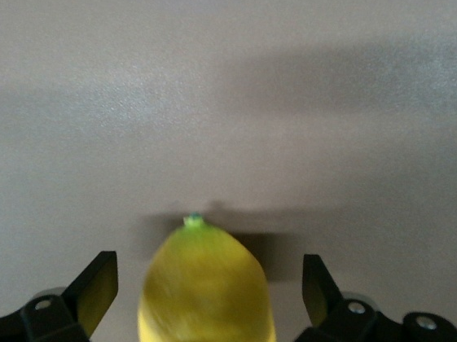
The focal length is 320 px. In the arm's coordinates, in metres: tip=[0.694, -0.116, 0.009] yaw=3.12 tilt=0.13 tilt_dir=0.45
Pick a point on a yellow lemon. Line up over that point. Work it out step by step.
Yellow lemon: pixel (204, 302)
Spot straight below the gripper: (210, 269)
Gap right in the image ≈ 0.004 m
Gap up in the image ≈ 0.006 m (measured in the arm's xy plane; from this camera angle, the point appears below the landing spot)
Image right, in the arm's axes = (cos(yaw), sin(yaw)) = (cos(3.12), sin(3.12)) = (-1.000, 0.022)
Image up, in the arm's axes = (-sin(yaw), cos(yaw)) = (-0.022, -1.000)
Move = gap right × image right + gap up × image up = 0.004 × (-1.000, 0.022) + 0.006 × (-0.022, -1.000) = (-0.004, -0.006) m
Target = tip + move = (0.694, -0.116) + (-0.004, -0.006) = (0.690, -0.122) m
Length of the move = √((-0.004)² + (-0.006)²) = 0.007 m
Lined up before moving (within 0.02 m)? 0.007 < 0.02, so yes
